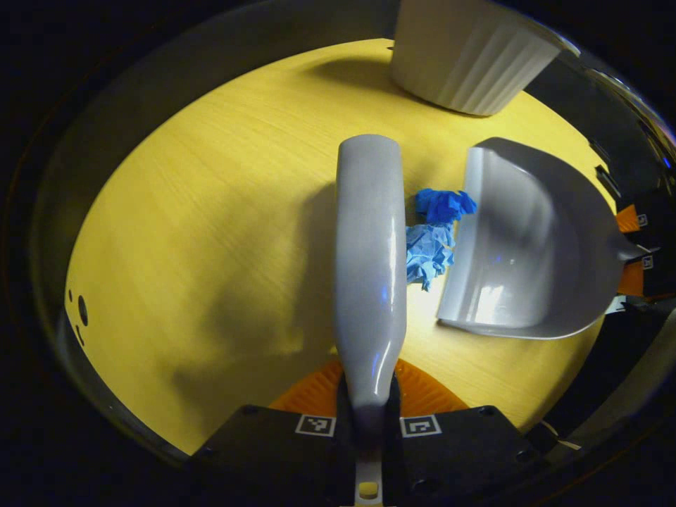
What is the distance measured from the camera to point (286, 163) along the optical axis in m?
0.187

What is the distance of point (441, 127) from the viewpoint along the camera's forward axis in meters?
0.193

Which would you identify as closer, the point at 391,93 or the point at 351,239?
the point at 351,239

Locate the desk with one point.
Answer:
(201,246)

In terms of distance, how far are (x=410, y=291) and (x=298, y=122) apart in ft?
0.706

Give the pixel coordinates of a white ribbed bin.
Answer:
[469, 56]

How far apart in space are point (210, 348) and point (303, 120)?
26.2cm

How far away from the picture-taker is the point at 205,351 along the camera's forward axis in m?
0.160

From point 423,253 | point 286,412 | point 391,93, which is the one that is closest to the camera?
point 286,412

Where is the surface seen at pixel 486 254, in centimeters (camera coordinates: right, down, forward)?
(13.0, 0.0, 16.6)

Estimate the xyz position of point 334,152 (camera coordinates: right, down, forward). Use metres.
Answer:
(-0.006, -0.105, 0.188)

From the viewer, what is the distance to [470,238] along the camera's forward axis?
0.170m

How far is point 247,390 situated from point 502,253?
0.271 meters

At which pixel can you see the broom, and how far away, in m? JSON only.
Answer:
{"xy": [370, 261], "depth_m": 0.091}

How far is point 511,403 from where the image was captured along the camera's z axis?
134 mm

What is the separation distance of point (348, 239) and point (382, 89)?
256mm

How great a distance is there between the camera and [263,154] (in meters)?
0.188

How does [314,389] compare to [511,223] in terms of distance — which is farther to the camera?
[511,223]

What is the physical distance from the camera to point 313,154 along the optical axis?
0.618 ft

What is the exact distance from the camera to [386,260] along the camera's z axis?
9.1 centimetres
